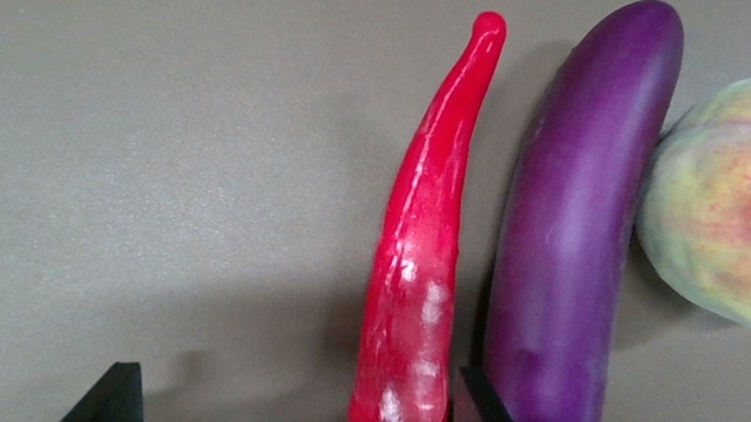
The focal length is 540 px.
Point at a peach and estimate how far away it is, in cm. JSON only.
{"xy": [714, 204], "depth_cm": 14.8}
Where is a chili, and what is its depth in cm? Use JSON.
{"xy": [432, 253], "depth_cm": 16.6}
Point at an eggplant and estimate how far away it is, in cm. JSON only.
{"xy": [577, 226], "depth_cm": 16.1}
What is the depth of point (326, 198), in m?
0.191
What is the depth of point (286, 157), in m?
0.192
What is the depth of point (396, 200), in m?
0.168
